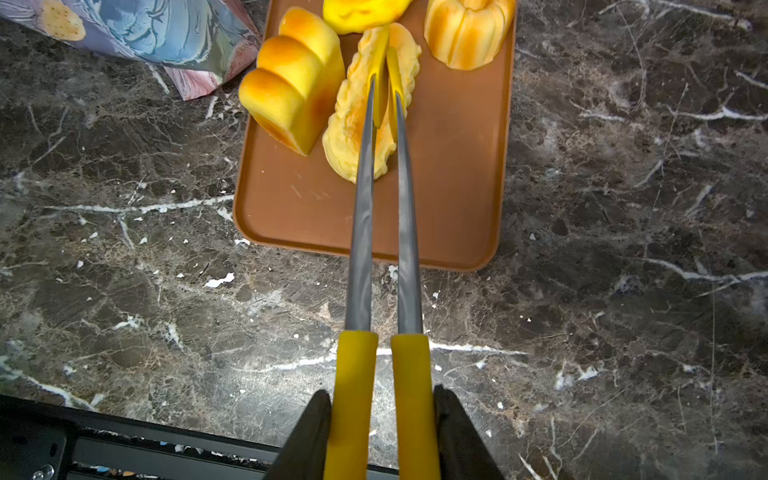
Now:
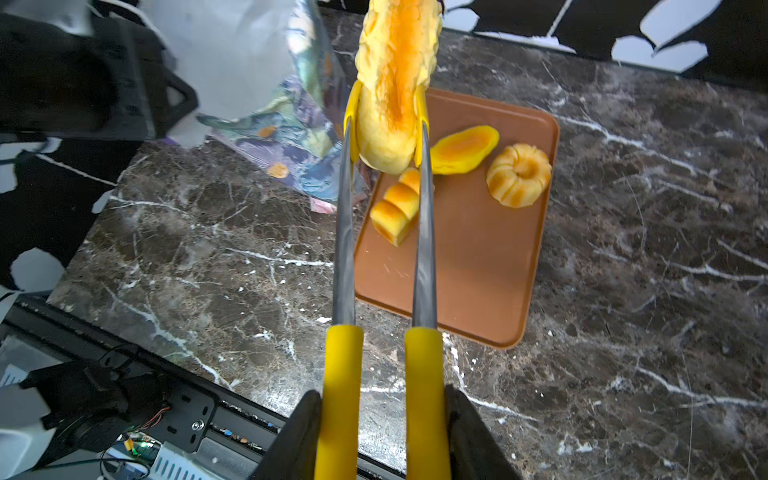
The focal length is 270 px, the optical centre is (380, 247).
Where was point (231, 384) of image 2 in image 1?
[91, 403]
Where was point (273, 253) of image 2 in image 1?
[120, 200]
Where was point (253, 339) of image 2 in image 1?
[113, 333]
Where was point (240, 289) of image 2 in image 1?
[79, 264]
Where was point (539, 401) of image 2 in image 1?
[526, 329]
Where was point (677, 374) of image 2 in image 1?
[693, 257]
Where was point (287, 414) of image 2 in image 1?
[185, 425]
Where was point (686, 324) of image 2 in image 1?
[701, 190]
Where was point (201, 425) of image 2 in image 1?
[49, 472]
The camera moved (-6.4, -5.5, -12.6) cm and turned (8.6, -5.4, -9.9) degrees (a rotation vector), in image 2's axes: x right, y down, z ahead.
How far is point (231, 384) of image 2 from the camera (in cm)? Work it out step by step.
Same point in image 1: (91, 403)
Lens distortion: small, but non-square pixels can throw off triangulation
Estimated depth ≈ 40.0 cm
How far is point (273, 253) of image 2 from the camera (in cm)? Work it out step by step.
Same point in image 1: (120, 200)
Lens distortion: small
Without the rotation = (120, 200) rotated by (-8.6, 5.4, 9.9) degrees = (178, 205)
Disparity in x = 178 - 273 = -95 px
Pixels from centre = 178 - 380 = -202 px
Depth = (focal length × move right - pixels from centre × move ahead) / disparity = (270 × (-6.4) - (-202) × (-12.6)) / (-95) = (-1728 - 2545.2) / (-95) = -4273.2 / (-95) = 45.0 cm
